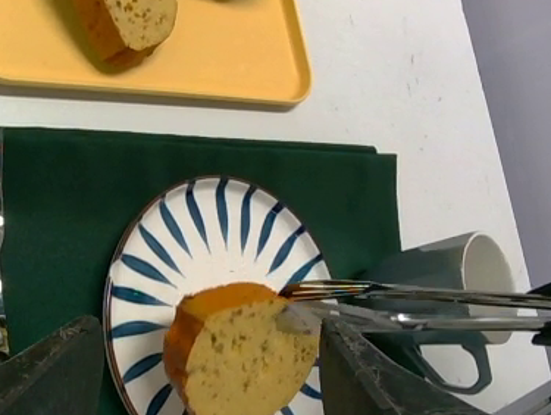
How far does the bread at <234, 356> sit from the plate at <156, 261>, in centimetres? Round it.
I get 8 cm.
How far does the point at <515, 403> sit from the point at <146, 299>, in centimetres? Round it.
I get 52 cm.
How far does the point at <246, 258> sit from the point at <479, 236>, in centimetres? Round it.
I get 17 cm.
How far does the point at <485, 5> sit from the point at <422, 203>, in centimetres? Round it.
I get 39 cm.
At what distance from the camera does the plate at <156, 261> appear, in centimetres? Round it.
36 cm, roughly.
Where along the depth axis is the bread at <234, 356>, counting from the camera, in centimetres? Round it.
33 cm, roughly.
